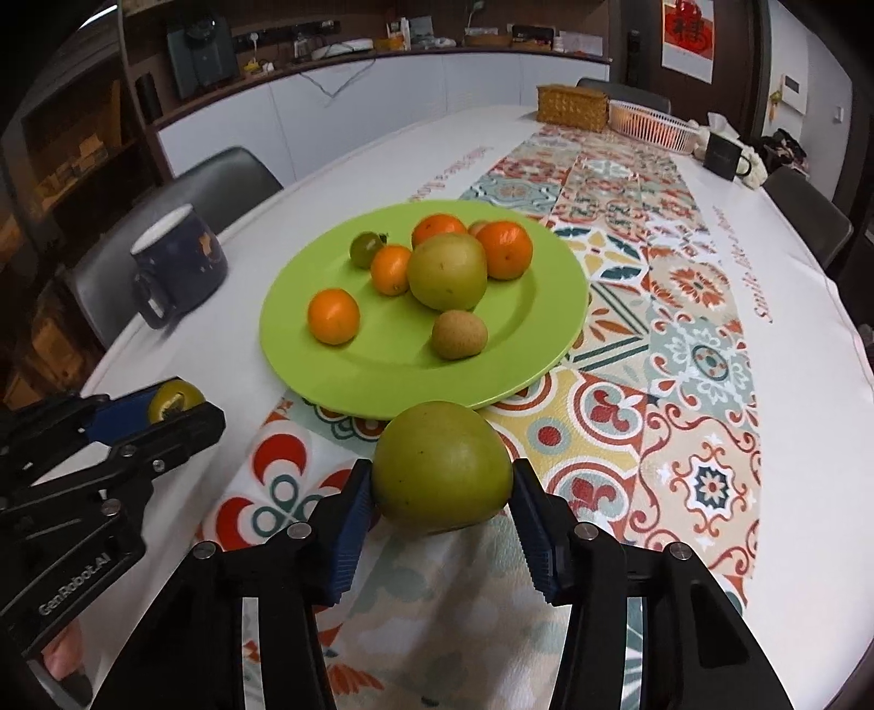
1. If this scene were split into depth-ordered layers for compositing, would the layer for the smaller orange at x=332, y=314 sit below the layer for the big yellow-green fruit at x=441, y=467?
Yes.
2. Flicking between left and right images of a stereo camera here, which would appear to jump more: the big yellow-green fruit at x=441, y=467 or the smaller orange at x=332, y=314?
The big yellow-green fruit.
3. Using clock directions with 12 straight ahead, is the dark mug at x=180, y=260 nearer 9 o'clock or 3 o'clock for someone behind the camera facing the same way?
9 o'clock.
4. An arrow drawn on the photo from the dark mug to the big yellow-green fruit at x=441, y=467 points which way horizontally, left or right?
Right.
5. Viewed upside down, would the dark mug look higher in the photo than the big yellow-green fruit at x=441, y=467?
No.
